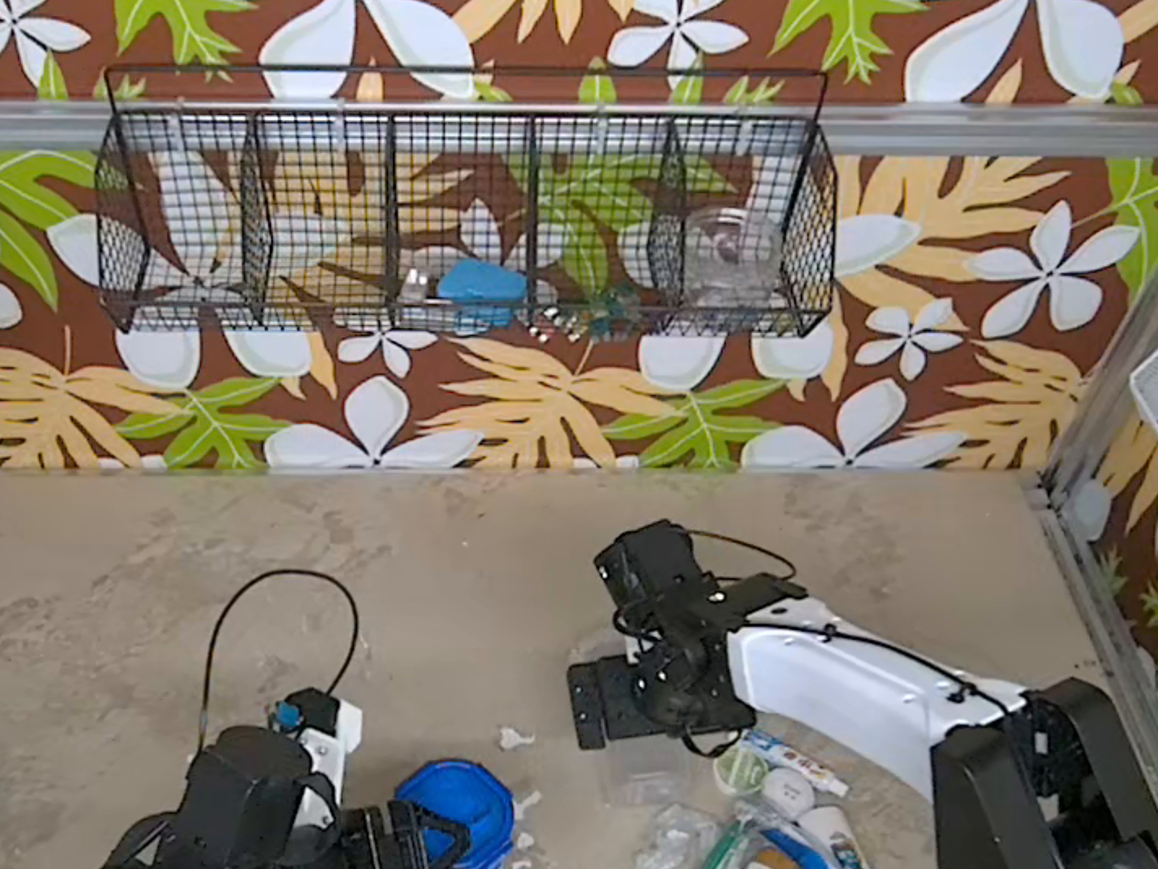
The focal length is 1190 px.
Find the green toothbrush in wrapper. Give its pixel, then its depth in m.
(730, 837), 0.946 m
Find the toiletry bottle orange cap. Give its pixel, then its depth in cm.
(827, 835), 95.2 cm
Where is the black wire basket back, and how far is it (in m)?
(395, 203), 0.988 m
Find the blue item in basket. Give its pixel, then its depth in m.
(481, 291), 0.960 m
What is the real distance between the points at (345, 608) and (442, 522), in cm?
49.1
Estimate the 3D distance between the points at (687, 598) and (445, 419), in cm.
48.6
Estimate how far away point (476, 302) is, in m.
0.955
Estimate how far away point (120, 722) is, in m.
1.048
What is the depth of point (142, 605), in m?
1.134
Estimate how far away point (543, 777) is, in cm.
101.0
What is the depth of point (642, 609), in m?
0.823
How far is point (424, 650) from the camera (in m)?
1.092
